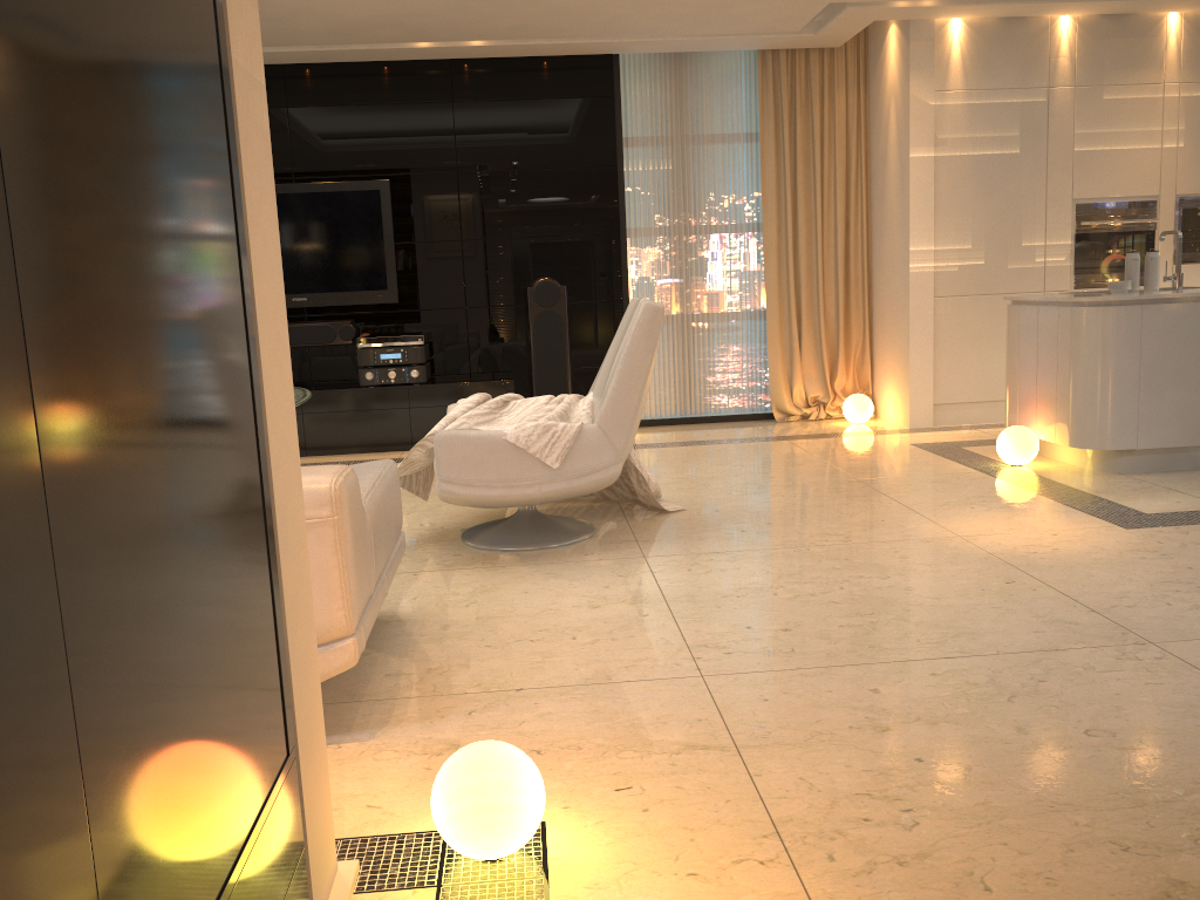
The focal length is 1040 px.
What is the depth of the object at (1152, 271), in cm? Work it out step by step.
Edge pixels: (1151, 250), (1151, 293)
Physical size ≈ 22.4 cm
Size in pixels = 293 − 250 = 43 px
Distance = focal length × physical size ÷ size in pixels = 1040 × 22.4 ÷ 43 = 541.8 cm
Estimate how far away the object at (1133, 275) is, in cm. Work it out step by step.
Edge pixels: (1133, 250), (1131, 293)
Physical size ≈ 22.0 cm
Size in pixels = √((1133 − 1131)² + (293 − 250)²) = 43 px
Distance = focal length × physical size ÷ size in pixels = 1040 × 22.0 ÷ 43 = 532.1 cm
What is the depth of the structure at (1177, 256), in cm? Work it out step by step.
Edge pixels: (1174, 228), (1173, 292)
Physical size ≈ 33.3 cm
Size in pixels = √((1174 − 1173)² + (292 − 228)²) = 64 px
Distance = focal length × physical size ÷ size in pixels = 1040 × 33.3 ÷ 64 = 541.1 cm
